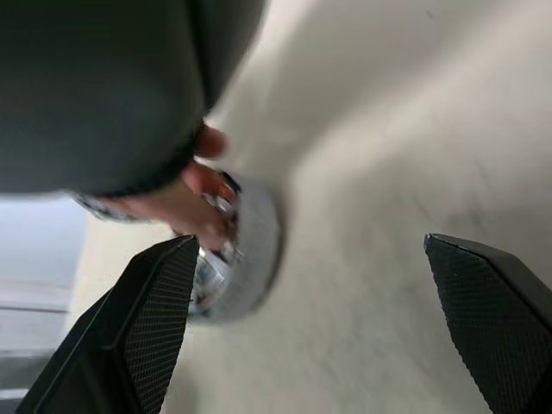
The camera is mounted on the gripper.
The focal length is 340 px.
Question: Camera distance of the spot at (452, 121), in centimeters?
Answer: That's 12.3 cm.

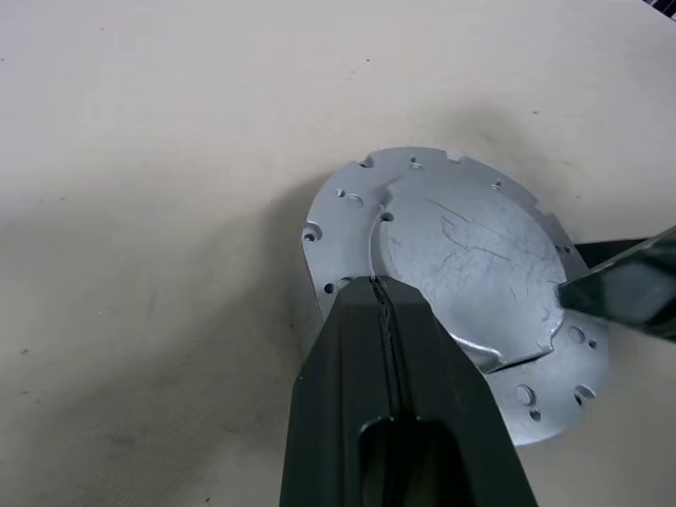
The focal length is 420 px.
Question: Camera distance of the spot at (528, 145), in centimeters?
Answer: That's 22.0 cm.

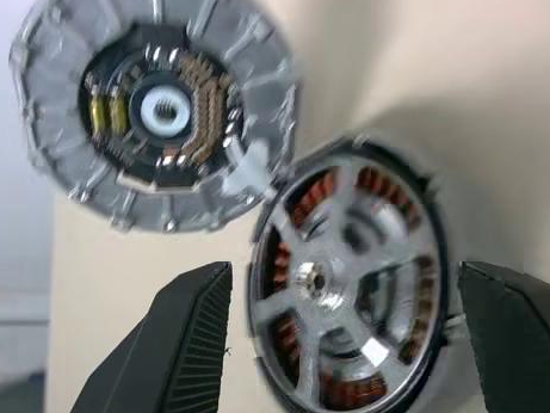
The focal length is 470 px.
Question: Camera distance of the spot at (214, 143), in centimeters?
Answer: That's 16.5 cm.

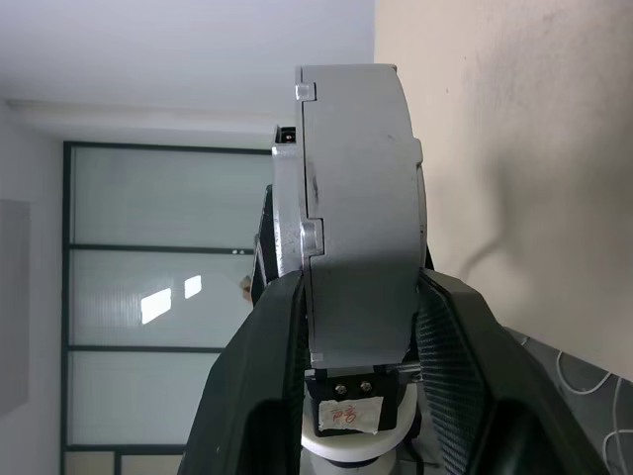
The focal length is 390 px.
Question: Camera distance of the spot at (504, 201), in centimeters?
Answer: That's 22.7 cm.

